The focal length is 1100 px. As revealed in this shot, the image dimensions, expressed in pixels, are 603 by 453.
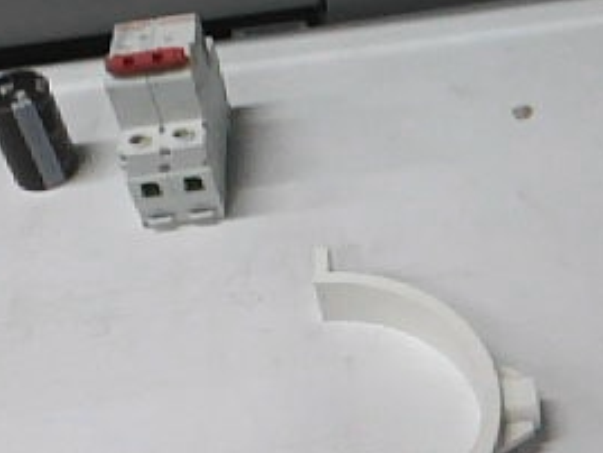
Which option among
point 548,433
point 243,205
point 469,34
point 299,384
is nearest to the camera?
point 548,433

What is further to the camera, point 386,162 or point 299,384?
point 386,162

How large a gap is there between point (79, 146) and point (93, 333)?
119mm

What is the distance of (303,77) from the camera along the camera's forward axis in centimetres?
52.9

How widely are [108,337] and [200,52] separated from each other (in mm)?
122

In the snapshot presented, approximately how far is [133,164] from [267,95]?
10.4cm

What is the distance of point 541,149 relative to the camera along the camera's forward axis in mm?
466

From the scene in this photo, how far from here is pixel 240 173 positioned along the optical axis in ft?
1.59

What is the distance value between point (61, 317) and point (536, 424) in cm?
19.2

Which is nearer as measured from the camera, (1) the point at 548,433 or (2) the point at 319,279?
(1) the point at 548,433

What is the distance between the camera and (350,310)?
1.337ft

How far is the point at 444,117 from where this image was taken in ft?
1.61

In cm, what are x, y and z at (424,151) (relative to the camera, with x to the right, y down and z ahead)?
(5.3, -3.2, 47.6)

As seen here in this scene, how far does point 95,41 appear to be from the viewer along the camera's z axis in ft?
1.88

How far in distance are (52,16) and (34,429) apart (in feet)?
0.79

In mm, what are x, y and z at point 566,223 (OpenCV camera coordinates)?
(104, -1, 431)

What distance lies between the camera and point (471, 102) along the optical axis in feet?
1.63

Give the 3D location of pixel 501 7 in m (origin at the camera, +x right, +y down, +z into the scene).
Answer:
(0.099, -0.108, 0.547)

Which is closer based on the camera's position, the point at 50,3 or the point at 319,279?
the point at 319,279

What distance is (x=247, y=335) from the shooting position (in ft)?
1.36

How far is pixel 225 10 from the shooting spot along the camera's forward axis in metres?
0.56

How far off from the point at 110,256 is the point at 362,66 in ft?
0.51

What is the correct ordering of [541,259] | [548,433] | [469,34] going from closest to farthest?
[548,433]
[541,259]
[469,34]
